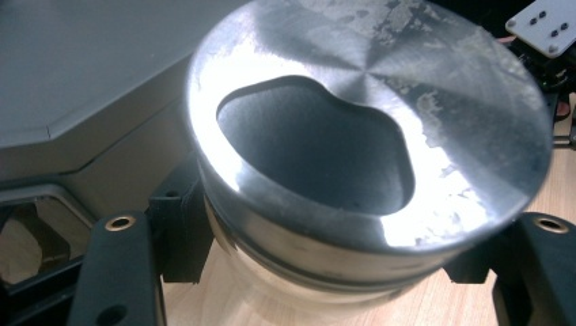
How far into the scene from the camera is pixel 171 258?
8.2 cm

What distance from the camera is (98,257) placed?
62 millimetres

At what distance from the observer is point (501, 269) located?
0.073 m

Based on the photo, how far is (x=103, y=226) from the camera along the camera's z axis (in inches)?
2.76

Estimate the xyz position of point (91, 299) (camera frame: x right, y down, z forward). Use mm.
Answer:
(-36, 25, 53)

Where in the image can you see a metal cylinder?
[370, 128]

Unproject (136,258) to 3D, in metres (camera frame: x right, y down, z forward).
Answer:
(-0.032, 0.020, 0.062)

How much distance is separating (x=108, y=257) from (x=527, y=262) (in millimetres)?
90

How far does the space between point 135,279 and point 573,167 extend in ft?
1.194

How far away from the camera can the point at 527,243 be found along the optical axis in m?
0.064

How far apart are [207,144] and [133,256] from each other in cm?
2.9

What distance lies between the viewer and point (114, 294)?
54mm

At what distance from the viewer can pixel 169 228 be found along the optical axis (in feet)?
0.256

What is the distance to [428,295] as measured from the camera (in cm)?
20.2
